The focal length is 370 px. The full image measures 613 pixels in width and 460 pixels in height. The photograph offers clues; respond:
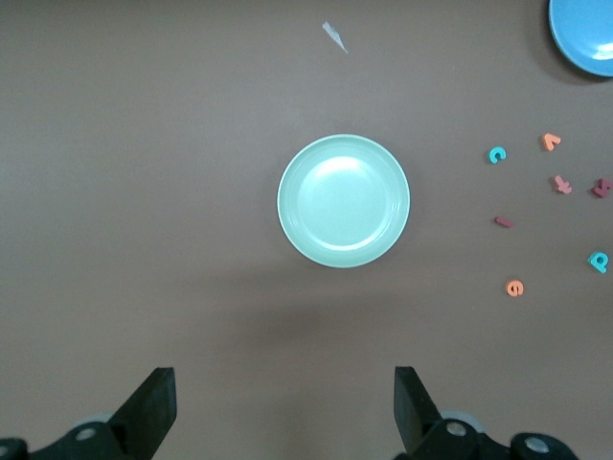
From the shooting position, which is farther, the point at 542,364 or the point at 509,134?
the point at 542,364

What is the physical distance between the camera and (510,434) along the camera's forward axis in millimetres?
623

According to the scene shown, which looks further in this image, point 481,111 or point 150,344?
point 150,344

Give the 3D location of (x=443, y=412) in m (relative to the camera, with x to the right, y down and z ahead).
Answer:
(0.226, 0.300, 0.620)

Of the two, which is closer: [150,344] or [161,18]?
[161,18]

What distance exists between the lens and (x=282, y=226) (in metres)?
0.583

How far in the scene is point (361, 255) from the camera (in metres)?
0.573

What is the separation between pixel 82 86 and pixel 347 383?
0.624 m

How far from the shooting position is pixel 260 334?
1.983 feet

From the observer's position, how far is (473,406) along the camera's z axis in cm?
61.8

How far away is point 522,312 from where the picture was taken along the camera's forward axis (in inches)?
23.60

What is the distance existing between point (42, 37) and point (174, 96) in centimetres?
21.1

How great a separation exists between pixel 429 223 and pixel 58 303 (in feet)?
2.005

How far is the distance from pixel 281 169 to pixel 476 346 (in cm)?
42.8

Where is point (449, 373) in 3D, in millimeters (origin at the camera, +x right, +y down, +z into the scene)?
(232, 230, 611)

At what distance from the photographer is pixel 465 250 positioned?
588mm

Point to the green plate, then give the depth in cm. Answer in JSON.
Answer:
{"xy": [343, 199], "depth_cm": 57.3}

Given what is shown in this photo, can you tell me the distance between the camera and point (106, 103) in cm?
56.0
